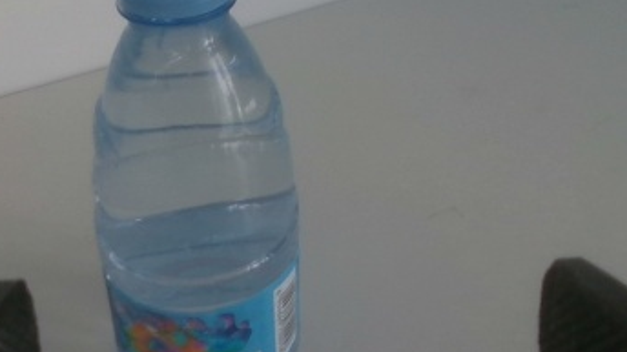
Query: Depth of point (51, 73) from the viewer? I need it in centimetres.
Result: 48.4
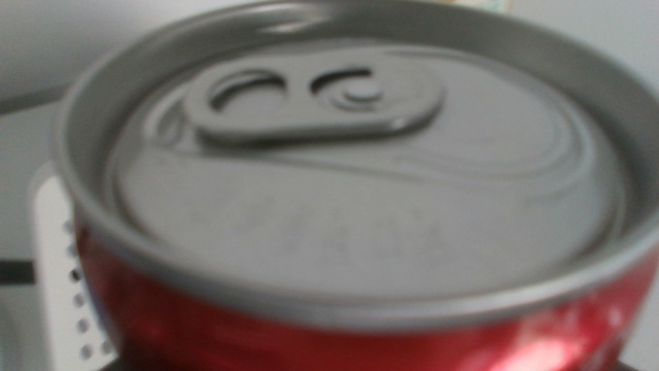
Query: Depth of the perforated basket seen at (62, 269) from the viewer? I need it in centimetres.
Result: 26.9
